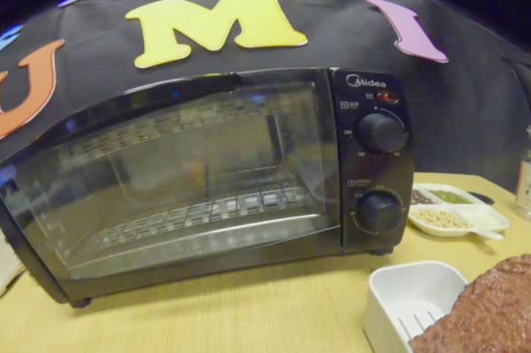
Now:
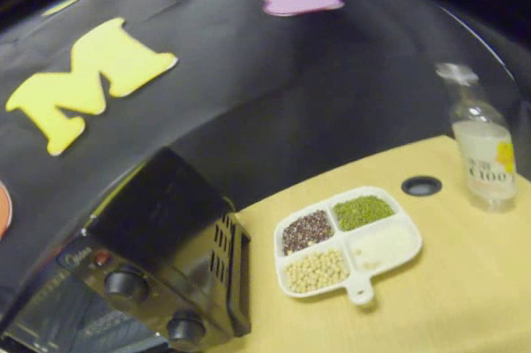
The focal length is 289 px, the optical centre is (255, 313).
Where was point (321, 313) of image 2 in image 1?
[455, 248]
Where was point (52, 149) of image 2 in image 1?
[140, 62]
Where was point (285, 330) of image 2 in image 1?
[430, 255]
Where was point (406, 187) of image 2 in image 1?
[470, 195]
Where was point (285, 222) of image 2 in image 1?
hidden
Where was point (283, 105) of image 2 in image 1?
hidden
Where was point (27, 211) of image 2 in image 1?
[64, 110]
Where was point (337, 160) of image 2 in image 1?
hidden
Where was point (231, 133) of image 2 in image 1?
hidden
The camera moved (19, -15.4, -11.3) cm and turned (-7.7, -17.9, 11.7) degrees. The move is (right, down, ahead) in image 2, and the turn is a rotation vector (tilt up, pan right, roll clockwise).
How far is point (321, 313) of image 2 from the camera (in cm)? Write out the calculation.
In image 1: (455, 248)
Lens distortion: too large to triangulate
Estimated depth ≈ 26.7 cm
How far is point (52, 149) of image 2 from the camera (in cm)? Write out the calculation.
In image 1: (140, 62)
Lens distortion: too large to triangulate
Estimated depth ≈ 39.0 cm
